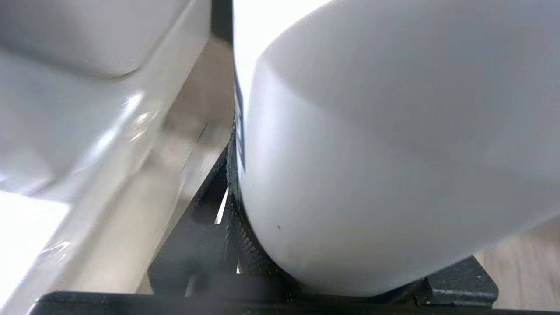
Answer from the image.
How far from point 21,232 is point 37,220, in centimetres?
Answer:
It's about 1.0 cm.
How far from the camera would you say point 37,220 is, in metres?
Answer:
Roughly 0.165 m from the viewpoint.
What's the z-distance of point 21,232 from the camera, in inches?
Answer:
About 6.4 in.
